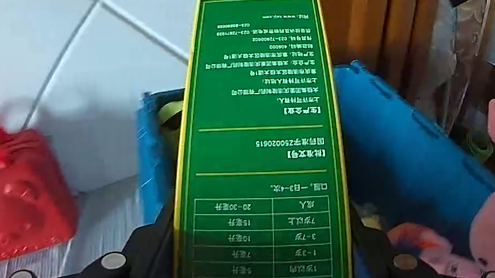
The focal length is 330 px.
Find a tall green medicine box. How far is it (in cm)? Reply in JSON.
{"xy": [262, 191], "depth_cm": 10.1}
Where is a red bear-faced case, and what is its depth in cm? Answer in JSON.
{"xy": [2, 197], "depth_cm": 42.8}
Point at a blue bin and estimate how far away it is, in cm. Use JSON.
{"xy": [394, 139], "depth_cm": 49.8}
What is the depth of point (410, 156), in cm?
46.2
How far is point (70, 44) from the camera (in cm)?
53.5
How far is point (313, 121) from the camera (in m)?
0.11
